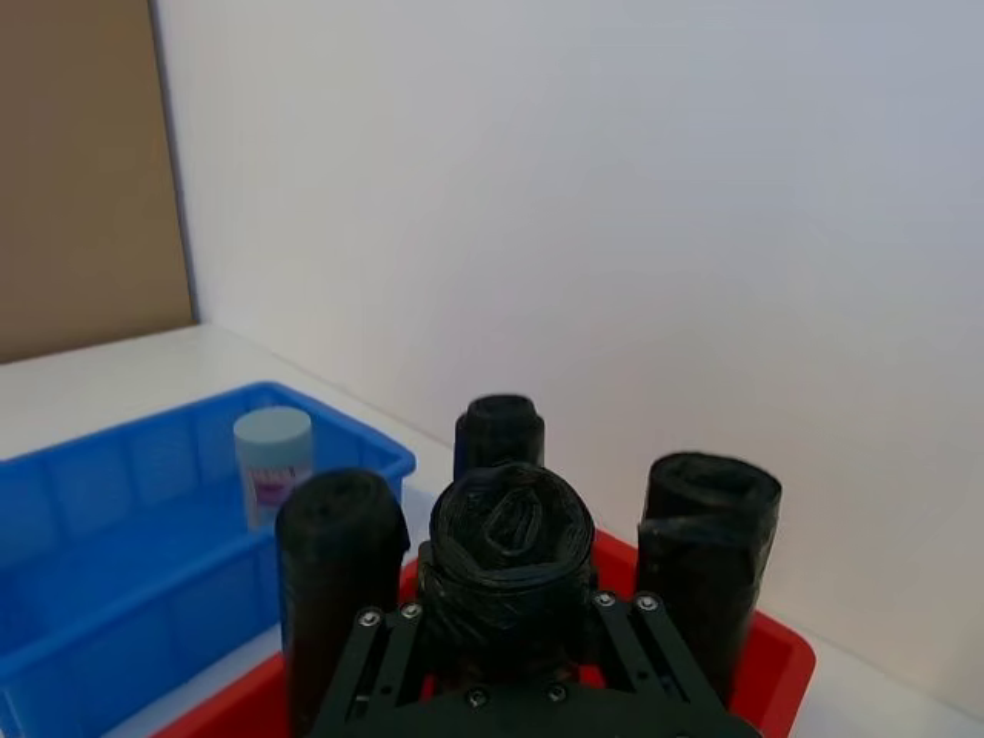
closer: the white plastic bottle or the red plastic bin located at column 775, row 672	The red plastic bin.
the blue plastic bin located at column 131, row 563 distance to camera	38.7 centimetres.
